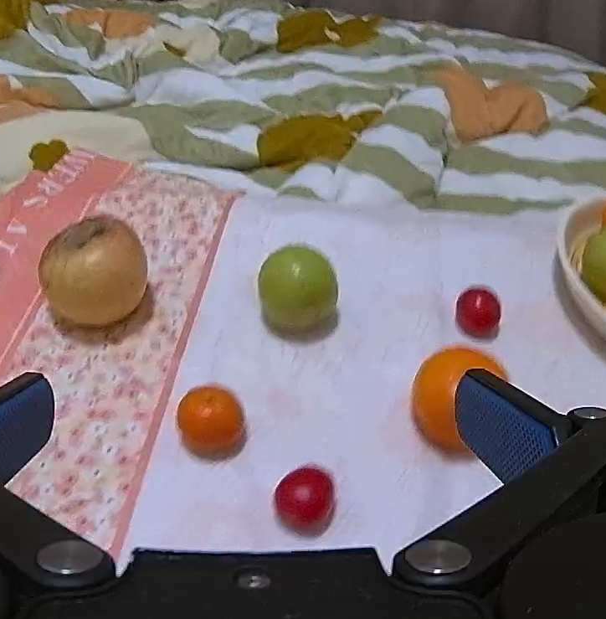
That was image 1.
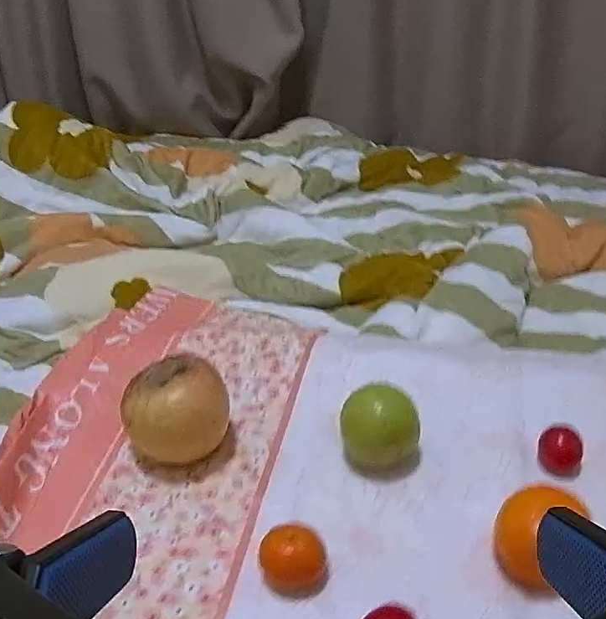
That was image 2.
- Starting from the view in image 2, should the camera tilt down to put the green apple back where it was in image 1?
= yes
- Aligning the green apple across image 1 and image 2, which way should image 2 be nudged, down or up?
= up
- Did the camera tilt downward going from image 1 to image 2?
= no
